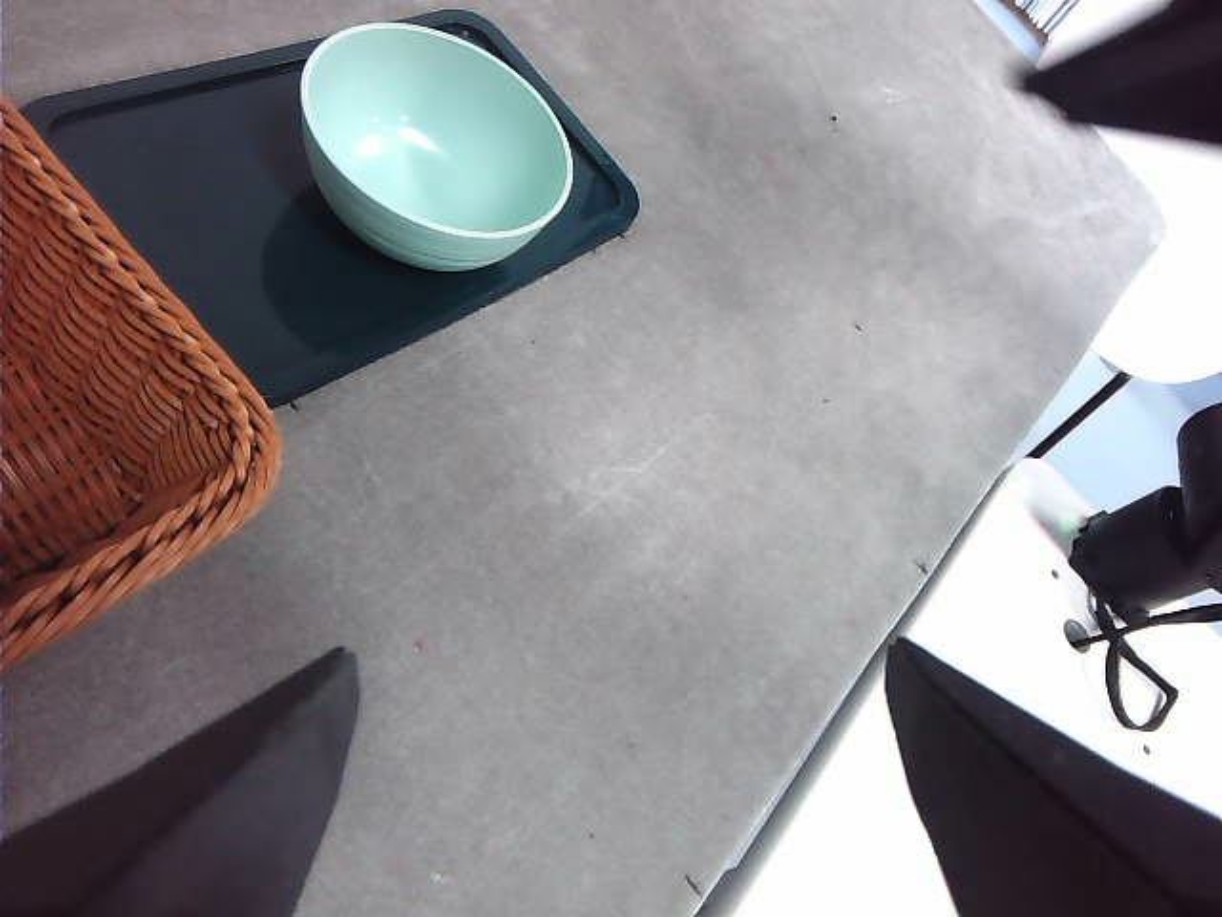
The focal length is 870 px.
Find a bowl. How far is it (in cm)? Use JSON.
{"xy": [440, 153], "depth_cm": 44.5}
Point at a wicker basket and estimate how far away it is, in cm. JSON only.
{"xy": [138, 440], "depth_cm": 29.9}
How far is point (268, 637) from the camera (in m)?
0.313
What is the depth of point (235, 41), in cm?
43.2
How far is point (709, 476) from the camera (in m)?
0.439
